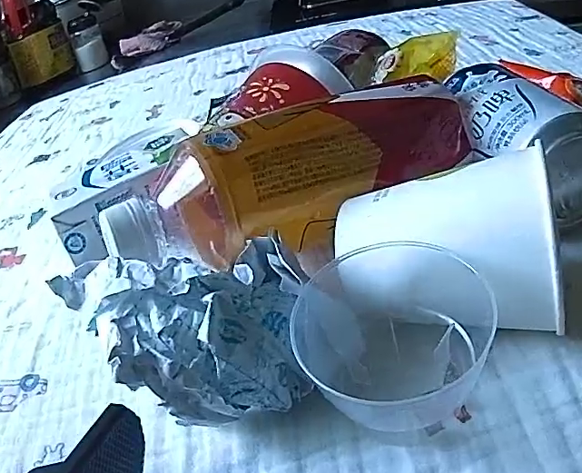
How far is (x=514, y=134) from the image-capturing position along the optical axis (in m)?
0.24

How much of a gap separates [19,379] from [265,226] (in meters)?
0.16

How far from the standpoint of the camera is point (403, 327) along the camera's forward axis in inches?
8.18

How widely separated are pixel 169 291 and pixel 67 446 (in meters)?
0.10

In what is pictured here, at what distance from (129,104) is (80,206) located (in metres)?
0.37

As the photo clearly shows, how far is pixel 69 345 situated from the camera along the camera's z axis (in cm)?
28.4

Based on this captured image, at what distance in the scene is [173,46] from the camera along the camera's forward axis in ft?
3.28

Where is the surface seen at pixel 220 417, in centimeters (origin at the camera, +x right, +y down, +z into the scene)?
(-2.7, 6.5, 19.6)

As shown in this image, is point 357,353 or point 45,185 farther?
point 45,185

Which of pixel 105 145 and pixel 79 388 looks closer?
pixel 79 388

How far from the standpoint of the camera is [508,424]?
18.0cm

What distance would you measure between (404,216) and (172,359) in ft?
0.32

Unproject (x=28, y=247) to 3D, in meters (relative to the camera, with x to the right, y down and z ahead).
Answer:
(-0.204, 0.007, 0.400)

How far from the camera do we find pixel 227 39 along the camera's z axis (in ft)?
3.05

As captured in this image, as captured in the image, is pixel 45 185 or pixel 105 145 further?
pixel 105 145

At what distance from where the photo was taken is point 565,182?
0.23 m

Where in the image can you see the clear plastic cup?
(392, 344)

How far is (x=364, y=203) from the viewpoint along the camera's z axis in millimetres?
220
